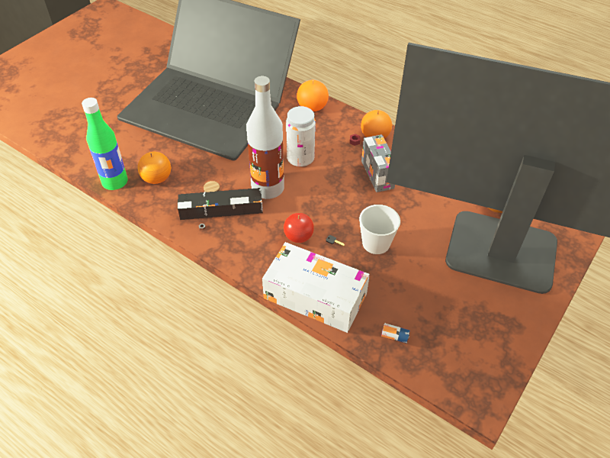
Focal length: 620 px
The cup near <378, 224> has a depth from the camera of one hundred thirty-five centimetres.
Of the box near <316, 286> and the jar near <300, 136>, the more distant from the viewpoint is the jar.
Between the surface at <261, 66> and the surface at <343, 317>, the one that lies farther from the camera is the surface at <261, 66>.
The direct distance between the cup near <378, 224> and the surface at <296, 109> works out to thirty-three centimetres.
